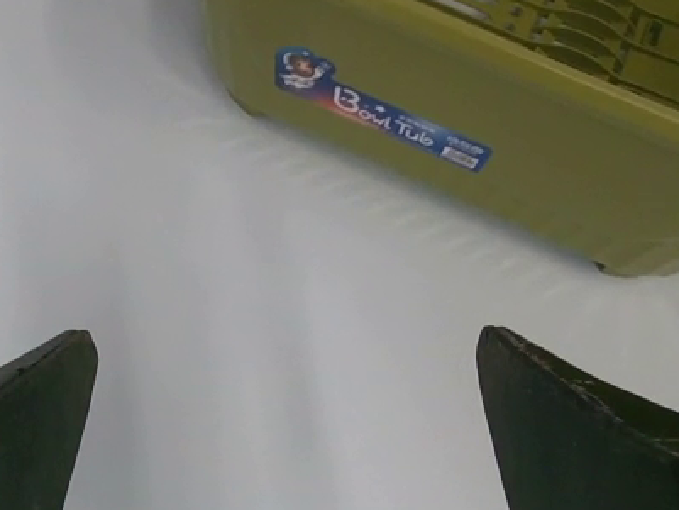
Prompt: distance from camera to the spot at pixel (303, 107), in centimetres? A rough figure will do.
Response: ~36 cm

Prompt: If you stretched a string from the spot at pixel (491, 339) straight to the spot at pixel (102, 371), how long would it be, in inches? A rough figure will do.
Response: ~10 in

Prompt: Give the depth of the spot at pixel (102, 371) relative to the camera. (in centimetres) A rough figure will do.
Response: ~35 cm

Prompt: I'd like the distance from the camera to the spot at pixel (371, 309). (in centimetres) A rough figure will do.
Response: ~38 cm

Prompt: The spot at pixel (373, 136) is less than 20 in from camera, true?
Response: yes

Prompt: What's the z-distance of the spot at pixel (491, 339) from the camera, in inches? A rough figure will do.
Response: ~6 in

